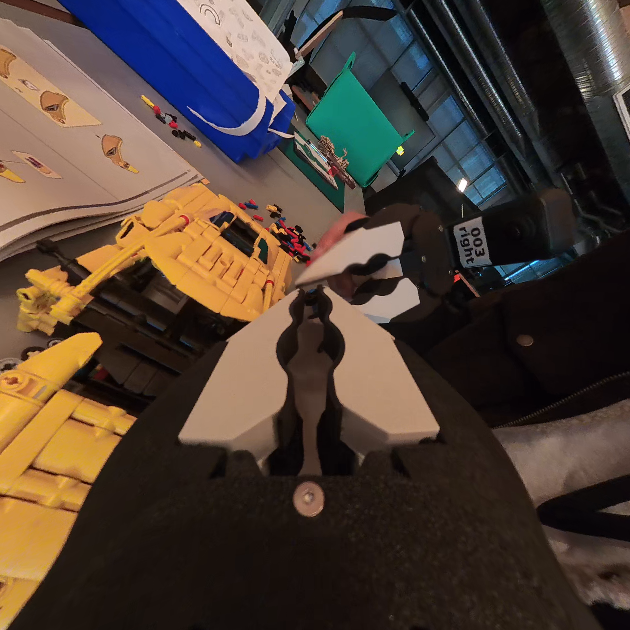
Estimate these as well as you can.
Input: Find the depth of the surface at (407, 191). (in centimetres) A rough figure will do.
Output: 129 centimetres
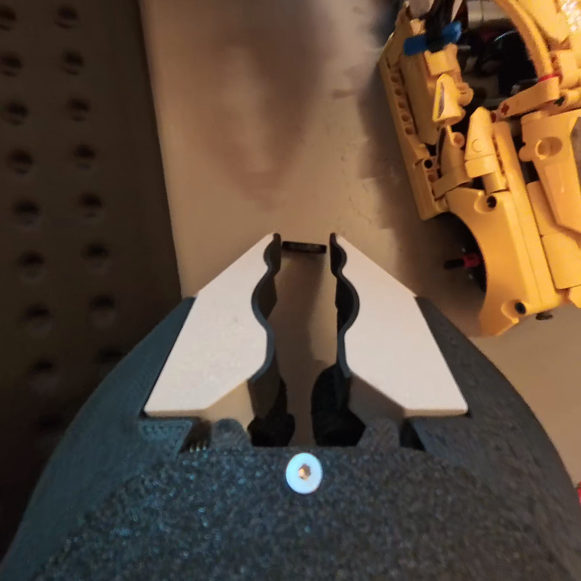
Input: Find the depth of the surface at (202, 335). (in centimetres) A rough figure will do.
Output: 8 centimetres
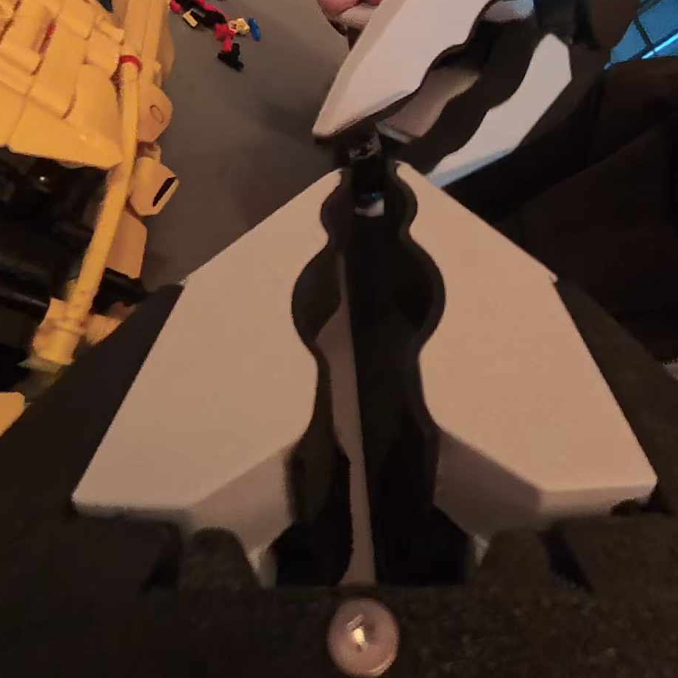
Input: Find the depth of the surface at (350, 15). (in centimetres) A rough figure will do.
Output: 17 centimetres
